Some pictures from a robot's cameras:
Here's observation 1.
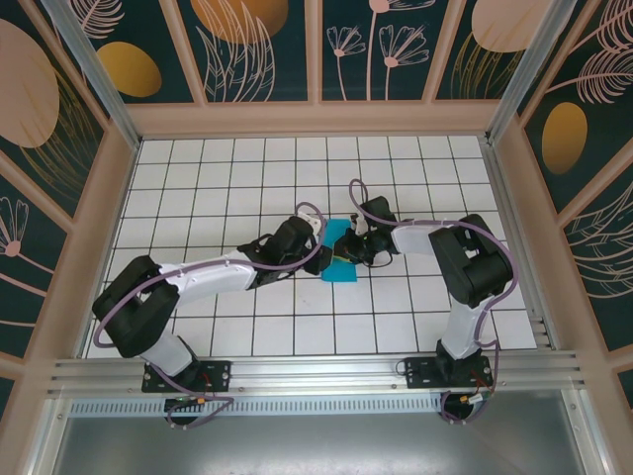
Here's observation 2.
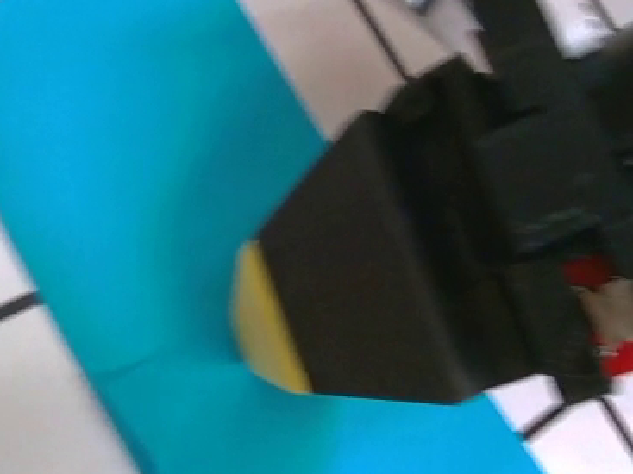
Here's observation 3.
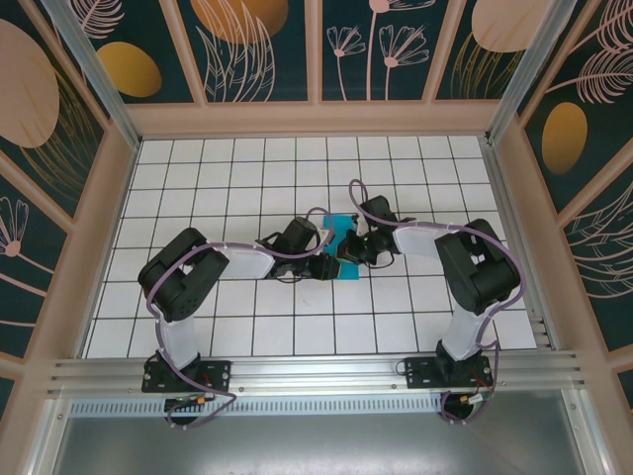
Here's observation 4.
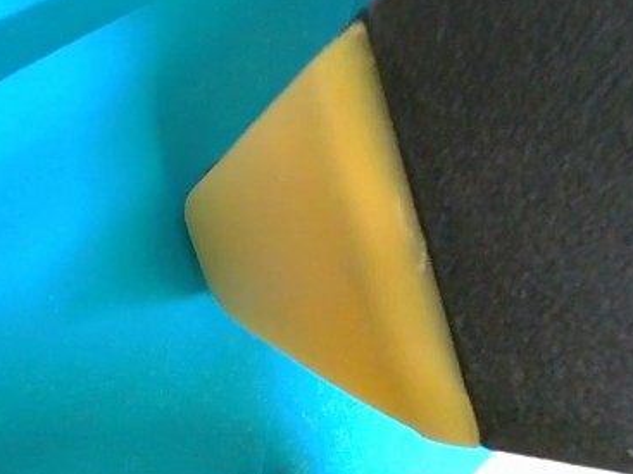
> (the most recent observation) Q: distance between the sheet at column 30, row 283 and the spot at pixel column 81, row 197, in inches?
about 0.5 in
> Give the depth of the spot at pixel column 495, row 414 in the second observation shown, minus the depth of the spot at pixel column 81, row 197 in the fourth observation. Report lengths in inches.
4.6 in
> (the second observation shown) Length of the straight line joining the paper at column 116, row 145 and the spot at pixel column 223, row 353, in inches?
about 2.5 in
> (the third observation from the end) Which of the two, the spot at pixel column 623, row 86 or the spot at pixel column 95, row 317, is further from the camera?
the spot at pixel column 95, row 317
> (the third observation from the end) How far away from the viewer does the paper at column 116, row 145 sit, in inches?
about 7.4 in
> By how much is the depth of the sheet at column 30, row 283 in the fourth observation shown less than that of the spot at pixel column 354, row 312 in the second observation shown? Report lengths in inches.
2.3 in
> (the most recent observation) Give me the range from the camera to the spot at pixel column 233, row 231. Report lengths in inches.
about 2.9 in
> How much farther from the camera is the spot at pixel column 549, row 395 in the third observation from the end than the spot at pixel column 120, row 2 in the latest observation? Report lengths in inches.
4.8 in
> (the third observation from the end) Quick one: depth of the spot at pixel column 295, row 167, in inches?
about 8.1 in
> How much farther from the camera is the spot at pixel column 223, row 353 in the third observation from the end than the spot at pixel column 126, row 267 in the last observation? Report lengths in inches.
3.7 in
